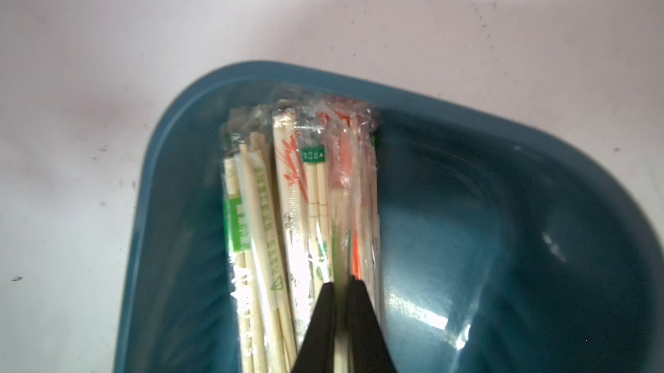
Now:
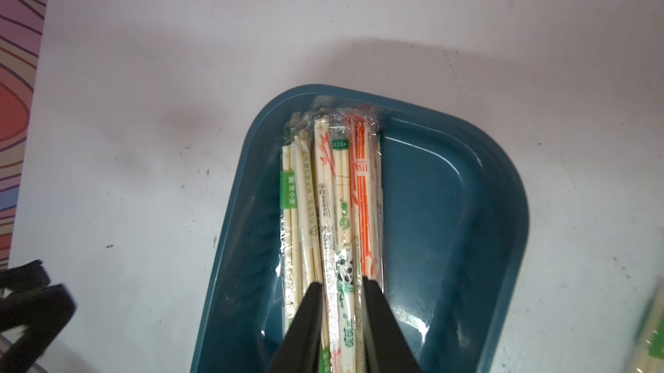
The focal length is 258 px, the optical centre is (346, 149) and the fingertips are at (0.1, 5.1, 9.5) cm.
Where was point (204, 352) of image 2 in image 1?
out of view
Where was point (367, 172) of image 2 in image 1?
[356, 197]
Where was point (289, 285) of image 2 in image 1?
[247, 357]
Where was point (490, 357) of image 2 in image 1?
out of view
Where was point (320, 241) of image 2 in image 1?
[289, 297]
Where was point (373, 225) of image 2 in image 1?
[366, 272]
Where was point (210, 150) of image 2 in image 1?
[134, 155]
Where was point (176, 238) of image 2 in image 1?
[100, 270]
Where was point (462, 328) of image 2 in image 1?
out of view
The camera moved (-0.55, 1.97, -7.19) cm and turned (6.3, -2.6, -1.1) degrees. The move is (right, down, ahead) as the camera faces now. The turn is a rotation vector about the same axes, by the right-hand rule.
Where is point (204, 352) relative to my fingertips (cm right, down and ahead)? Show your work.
In image 1: out of view, so can't triangulate
Estimated depth: about 18.4 cm
Right of the camera: about -10.2 cm
Down from the camera: about 13.6 cm
Offset = (right, down, depth) - fingertips = (-10.2, 13.6, 18.4) - (0.1, 5.1, 9.5) = (-10.3, 8.5, 8.9) cm
Between the fingers? no
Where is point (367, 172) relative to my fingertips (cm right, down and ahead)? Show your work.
In image 1: (356, 197)
Lens distortion: small
Corrected for the turn = (356, 197) rotated by (-6.3, 2.6, 1.1) degrees = (367, 228)
Shift in y = 228 - 172 = 56 px
Pixels from centre = 228 - 149 = 79 px
Depth = (focal length * move down - pixels from centre * move ahead) / shift = (258 * 1.97 - 79 * (-7.19)) / 56 = (508.26 - (-568.01)) / 56 = 1076.27 / 56 = 19.2 cm
Right of the camera = (x - centre x) * depth / focal length = (367 - 346) * 19.2 / 258 = 1.6 cm
Down from the camera = (y - centre y) * depth / focal length = (172 - 149) * 19.2 / 258 = 1.7 cm
Offset = (right, down, depth) - fingertips = (1.6, 1.7, 19.2) - (0.1, 5.1, 9.5) = (1.5, -3.4, 9.7) cm
Between the fingers? no
